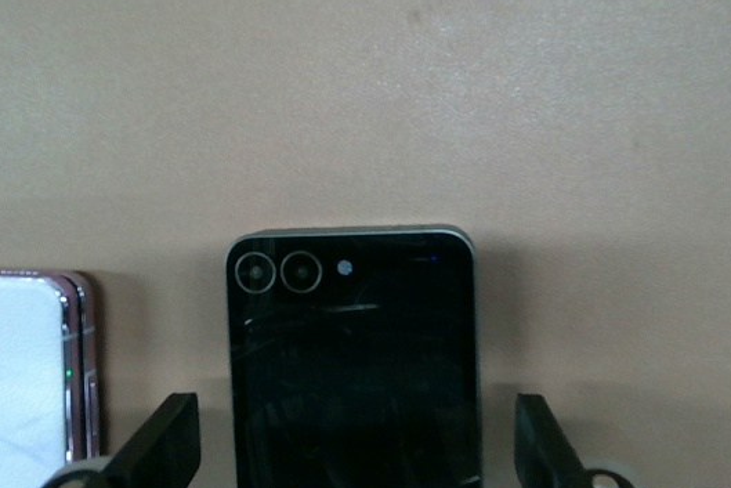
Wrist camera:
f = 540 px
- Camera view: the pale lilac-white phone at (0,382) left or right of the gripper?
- Left.
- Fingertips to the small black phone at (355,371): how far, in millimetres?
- Approximately 21 millimetres.
